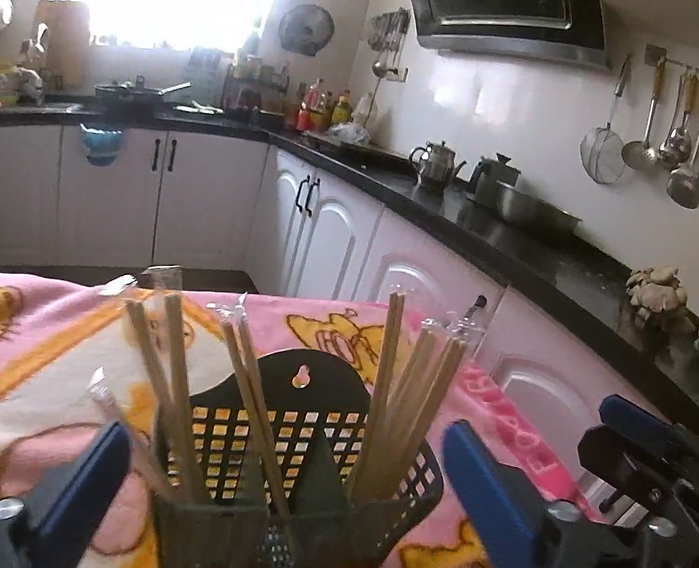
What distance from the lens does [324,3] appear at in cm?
181.6

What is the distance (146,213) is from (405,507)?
1.524 metres

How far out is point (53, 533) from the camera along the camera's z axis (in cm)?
5.3

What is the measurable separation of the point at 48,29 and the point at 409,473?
215.7cm

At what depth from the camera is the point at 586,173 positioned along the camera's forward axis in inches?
39.50

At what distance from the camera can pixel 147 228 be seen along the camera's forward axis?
57.68 inches

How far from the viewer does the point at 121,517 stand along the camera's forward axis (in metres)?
0.232

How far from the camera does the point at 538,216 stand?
3.091 feet

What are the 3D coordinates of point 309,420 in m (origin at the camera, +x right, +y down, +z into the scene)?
(-0.026, 0.092, 0.261)

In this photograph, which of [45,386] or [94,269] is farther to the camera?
[94,269]

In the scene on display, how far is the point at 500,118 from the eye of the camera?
1.274 meters

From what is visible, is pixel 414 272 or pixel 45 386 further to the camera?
pixel 414 272

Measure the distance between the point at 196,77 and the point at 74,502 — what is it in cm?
210.3

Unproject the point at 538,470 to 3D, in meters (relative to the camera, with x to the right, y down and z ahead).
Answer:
(0.250, 0.225, 0.435)

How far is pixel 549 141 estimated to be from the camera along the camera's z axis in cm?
110.6

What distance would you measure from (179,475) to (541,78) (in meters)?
1.420

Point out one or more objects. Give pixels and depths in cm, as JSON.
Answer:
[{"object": "dark perforated utensil holder", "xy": [285, 524], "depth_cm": 19.7}, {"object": "wall", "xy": [530, 103], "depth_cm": 115.8}]

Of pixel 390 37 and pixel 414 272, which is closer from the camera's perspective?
pixel 414 272
